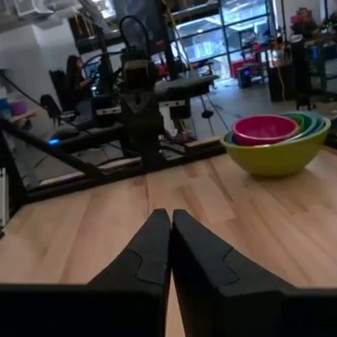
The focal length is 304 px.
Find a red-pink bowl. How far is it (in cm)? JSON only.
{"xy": [265, 127], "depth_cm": 59.1}
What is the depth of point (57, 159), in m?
0.770
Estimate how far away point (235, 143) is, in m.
0.589
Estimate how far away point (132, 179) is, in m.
0.749
